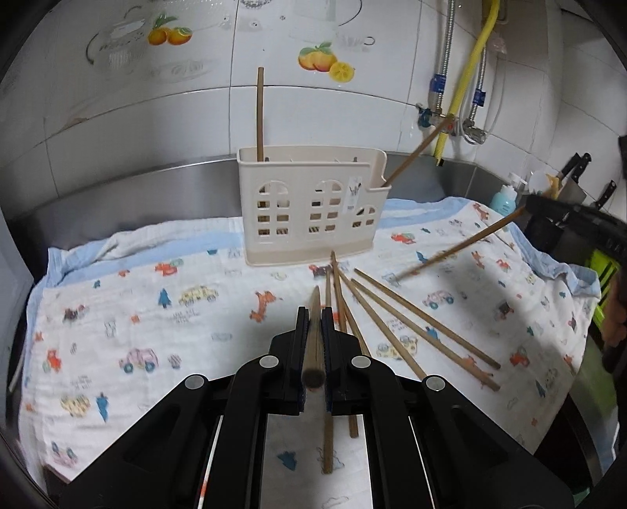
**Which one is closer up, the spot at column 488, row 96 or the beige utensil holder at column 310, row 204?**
The beige utensil holder at column 310, row 204

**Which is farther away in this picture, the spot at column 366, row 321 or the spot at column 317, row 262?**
The spot at column 317, row 262

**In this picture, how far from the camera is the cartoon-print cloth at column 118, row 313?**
Roughly 21.7 cm

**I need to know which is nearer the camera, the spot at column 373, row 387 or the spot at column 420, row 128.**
The spot at column 373, row 387

